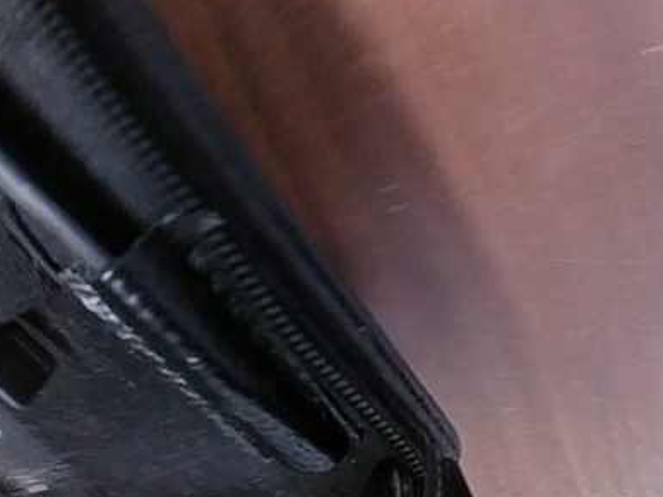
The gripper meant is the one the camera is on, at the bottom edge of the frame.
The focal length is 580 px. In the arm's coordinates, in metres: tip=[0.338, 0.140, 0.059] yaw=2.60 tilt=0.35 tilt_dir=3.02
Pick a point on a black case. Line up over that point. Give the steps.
Black case: pixel (112, 355)
Where the gripper would land: (392, 432)
Error right in the picture ≈ -0.050 m
Error up in the picture ≈ 0.021 m
Picture right, in the arm's axes = (cos(yaw), sin(yaw)) = (cos(2.60), sin(2.60)) = (-0.857, 0.516)
Picture up, in the arm's axes = (-sin(yaw), cos(yaw)) = (-0.516, -0.857)
Move = error right * picture right + error up * picture up = -0.050 * (-0.857, 0.516) + 0.021 * (-0.516, -0.857) = (0.032, -0.044) m
New position = tip + move = (0.338, 0.140) + (0.032, -0.044) = (0.370, 0.096) m
Distance to move = sqrt(0.032^2 + (-0.044)^2) = 0.054 m
Lined up already (within 0.02 m)? 0.054 >= 0.02, so no
